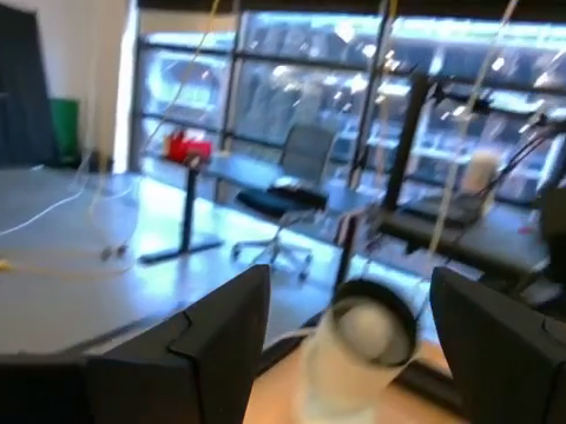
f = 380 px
Input: I'd like to know how much farther the spot at (104, 178) is than the spot at (341, 110) from where the camera is. Use metres.
Output: 1.27 metres
Input: I'd like to know how much farther the spot at (48, 28) is than the spot at (480, 38) from where the camera is. Use metres.
Output: 1.41 metres
Input: I'd like to know how much farther the spot at (31, 224) is than the spot at (59, 346) from where the camera is. Use metres.
Output: 1.26 metres
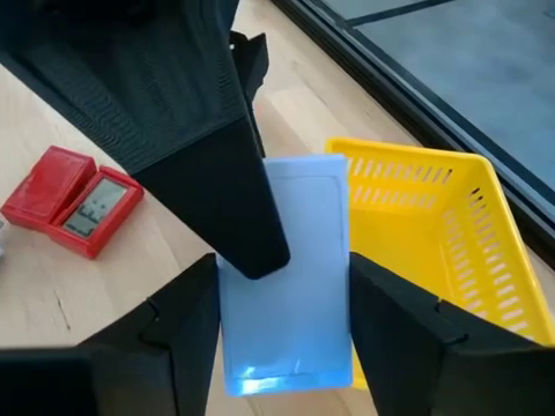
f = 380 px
Input: I'd like to know how much farther the spot at (538, 73) is than the spot at (9, 50) from where the camera is. Use metres.
Output: 2.00 metres
Input: I'd like to know how much farther the spot at (246, 400) is than the spot at (184, 329) from where the camera is. Use metres.
Output: 0.14 metres
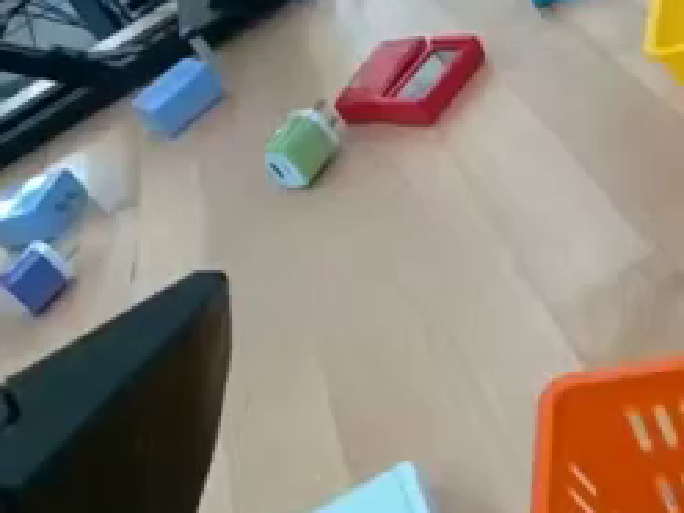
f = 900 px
Input: I'd like to know how much farther the spot at (564, 197) is than the spot at (1, 456) from where the camera is. Use metres.
Output: 0.32 metres
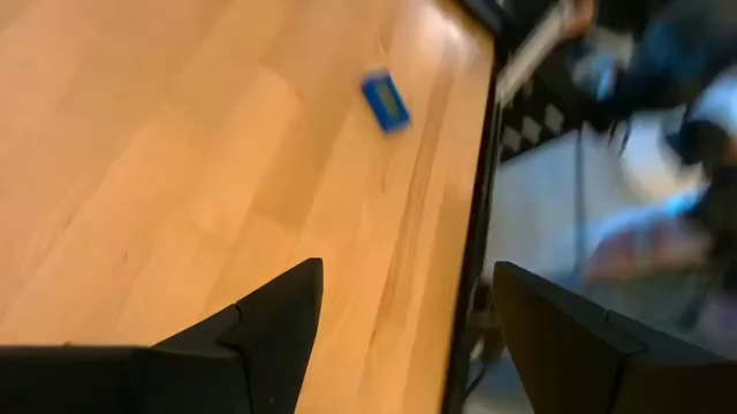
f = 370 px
Input: I'd like to know how much farther the spot at (382, 30) is than the spot at (67, 259) from where the camera is. Use metres.
Output: 0.23 metres
